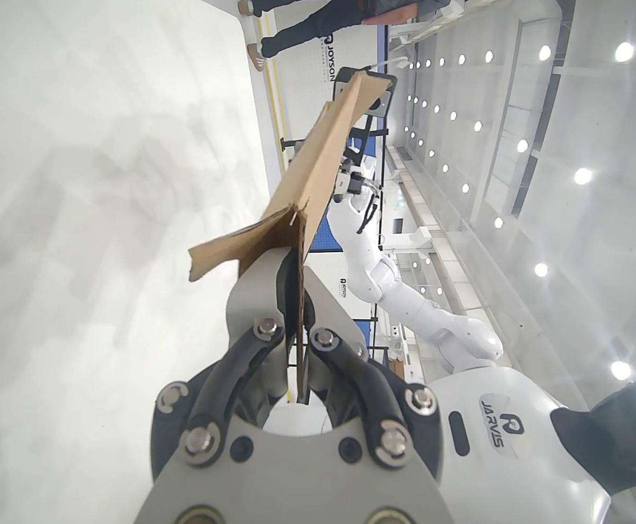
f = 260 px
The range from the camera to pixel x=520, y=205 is 413.7 cm.
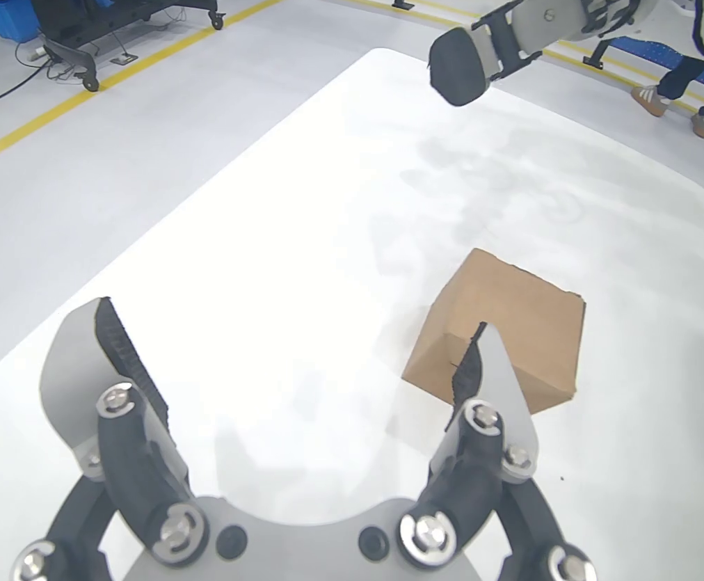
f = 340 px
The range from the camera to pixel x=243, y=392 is 23.5 cm.
